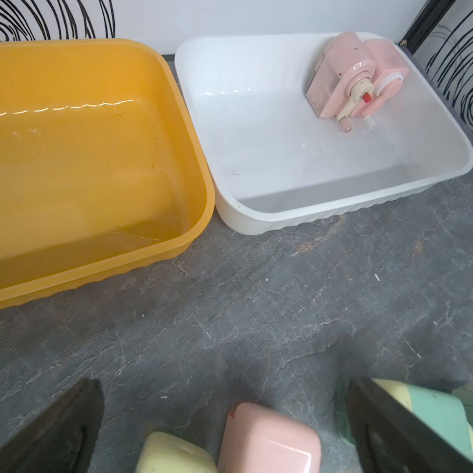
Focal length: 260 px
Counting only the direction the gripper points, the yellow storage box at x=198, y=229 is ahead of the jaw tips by 0.145 metres.
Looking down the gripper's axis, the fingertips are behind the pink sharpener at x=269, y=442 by 0.037 metres.
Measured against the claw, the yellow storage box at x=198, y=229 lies left.
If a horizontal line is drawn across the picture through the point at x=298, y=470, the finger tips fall above it.
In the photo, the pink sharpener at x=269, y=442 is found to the right of the gripper.
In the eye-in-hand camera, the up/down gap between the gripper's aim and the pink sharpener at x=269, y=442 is 0.104 metres down.
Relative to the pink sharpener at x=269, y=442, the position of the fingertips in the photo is higher.
